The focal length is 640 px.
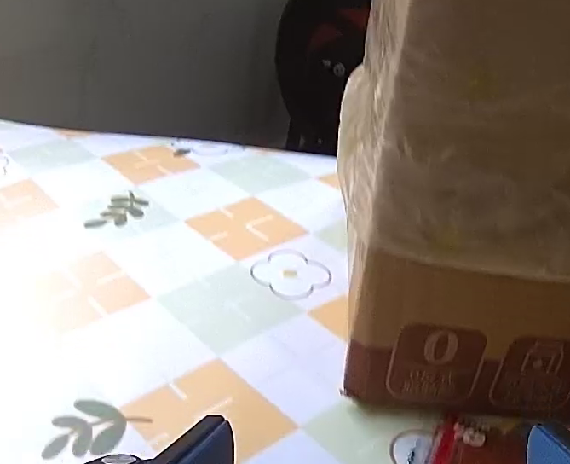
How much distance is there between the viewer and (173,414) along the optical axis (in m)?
0.259

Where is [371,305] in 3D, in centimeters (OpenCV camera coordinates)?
(3.3, 2.8, 23.7)

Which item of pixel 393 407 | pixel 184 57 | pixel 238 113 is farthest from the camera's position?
pixel 238 113

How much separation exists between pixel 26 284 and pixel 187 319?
0.095m

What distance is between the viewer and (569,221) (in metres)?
0.198

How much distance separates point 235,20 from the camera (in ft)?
4.588

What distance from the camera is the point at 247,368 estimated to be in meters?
0.286

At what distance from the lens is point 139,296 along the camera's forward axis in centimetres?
32.3

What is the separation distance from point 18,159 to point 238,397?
0.278 m

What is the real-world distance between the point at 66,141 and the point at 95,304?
0.202 metres

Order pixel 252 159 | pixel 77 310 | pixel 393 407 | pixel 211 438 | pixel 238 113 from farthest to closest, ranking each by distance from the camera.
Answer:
pixel 238 113 → pixel 252 159 → pixel 77 310 → pixel 393 407 → pixel 211 438

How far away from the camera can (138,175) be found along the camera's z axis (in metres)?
0.429

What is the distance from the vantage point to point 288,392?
0.901 ft

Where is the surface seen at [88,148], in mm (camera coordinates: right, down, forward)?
(-150, -63, 458)

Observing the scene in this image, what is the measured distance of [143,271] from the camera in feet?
1.118

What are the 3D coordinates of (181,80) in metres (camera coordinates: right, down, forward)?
(-0.235, -0.332, 1.350)

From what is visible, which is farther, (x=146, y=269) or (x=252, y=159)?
(x=252, y=159)

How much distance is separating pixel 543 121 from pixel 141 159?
0.327 meters

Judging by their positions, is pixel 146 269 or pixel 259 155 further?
pixel 259 155

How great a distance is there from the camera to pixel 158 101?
4.353 feet

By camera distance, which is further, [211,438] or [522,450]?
[522,450]

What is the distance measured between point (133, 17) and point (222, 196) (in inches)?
35.50

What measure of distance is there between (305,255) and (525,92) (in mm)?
206
